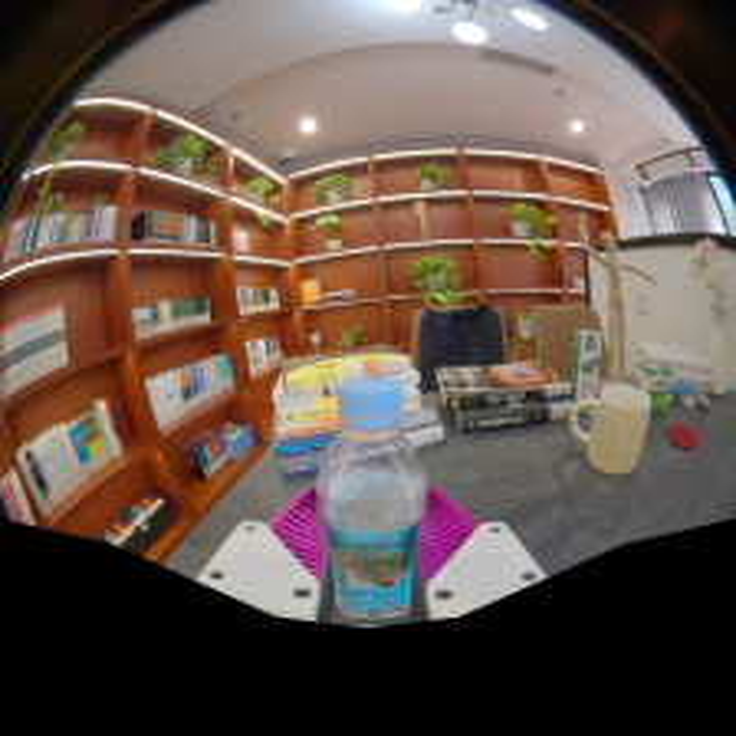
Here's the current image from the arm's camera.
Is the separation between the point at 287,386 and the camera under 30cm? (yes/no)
No.
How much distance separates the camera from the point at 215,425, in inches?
The depth is 68.1in.
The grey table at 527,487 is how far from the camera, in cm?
It's roughly 25.8cm from the lens.
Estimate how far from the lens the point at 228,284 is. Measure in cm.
That's 162.7cm.
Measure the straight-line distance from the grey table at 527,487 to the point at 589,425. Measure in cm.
It comes to 19.8cm.
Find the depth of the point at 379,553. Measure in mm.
About 107mm from the camera.
